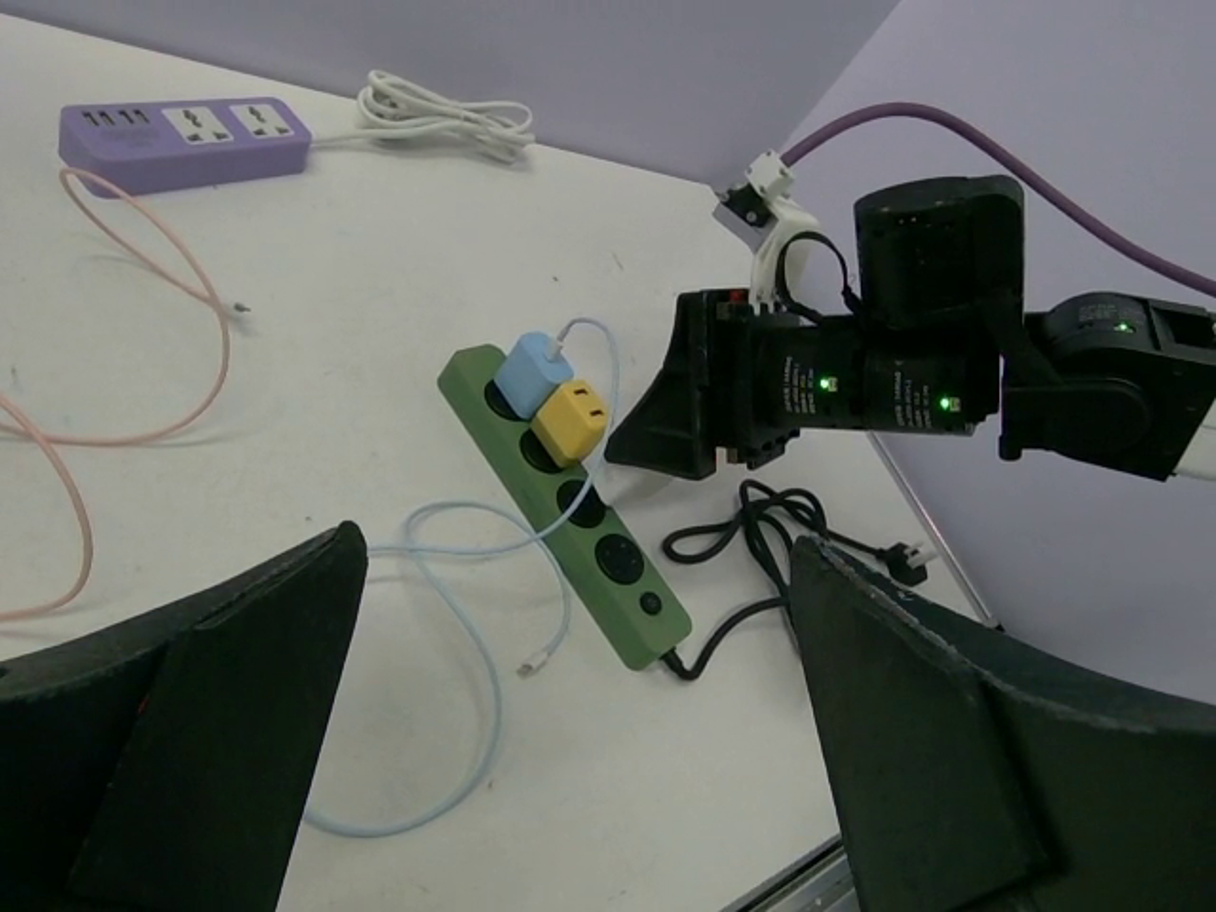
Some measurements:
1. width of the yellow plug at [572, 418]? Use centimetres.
I'd say 4.8 cm.
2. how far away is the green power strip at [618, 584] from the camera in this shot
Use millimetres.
479 mm, roughly.
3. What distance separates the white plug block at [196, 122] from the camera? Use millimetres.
I'd say 507 mm.
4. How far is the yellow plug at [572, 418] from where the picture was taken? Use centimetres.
Roughly 47.9 cm.
